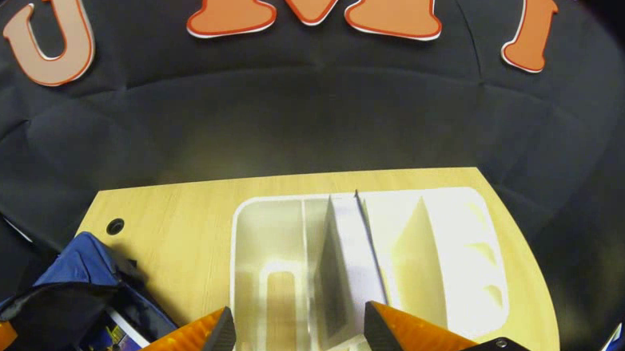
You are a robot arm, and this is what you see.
* **closer one (the surface at <290, 210>, the surface at <286, 291>):** The surface at <290, 210>
* **spatial distance the surface at <290, 210> to the surface at <401, 58>:** 30.7 cm
* **the surface at <433, 33> distance to camera:** 29.7 cm
